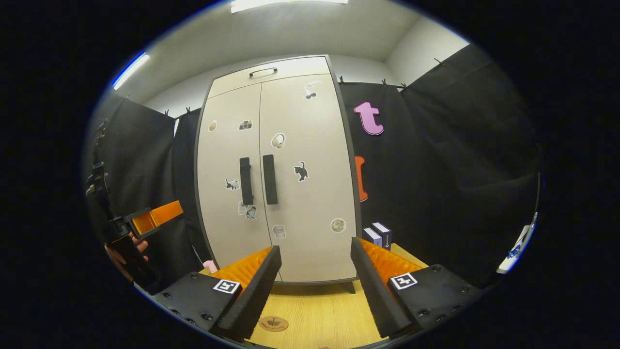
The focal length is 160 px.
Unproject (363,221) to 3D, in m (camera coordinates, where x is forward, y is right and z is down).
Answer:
(0.966, 0.354, 0.327)

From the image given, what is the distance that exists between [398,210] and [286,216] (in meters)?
0.88

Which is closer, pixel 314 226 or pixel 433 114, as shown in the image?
pixel 314 226

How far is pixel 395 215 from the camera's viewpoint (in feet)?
3.11

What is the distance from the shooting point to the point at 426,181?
92.0 centimetres

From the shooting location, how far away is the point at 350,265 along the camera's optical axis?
1.291ft

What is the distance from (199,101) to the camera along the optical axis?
47.53 inches

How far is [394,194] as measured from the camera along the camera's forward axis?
950 mm

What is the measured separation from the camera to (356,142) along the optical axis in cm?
97.4

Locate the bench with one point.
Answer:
(315, 310)

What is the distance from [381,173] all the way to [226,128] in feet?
3.05

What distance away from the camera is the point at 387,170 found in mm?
957

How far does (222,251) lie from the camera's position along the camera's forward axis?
41.6 centimetres

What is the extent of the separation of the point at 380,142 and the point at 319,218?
32.55 inches

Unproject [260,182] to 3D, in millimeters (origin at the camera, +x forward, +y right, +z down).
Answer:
(410, -138, 12)

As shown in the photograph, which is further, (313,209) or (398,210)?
(398,210)

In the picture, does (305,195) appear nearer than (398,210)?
Yes

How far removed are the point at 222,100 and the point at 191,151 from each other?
0.78 metres
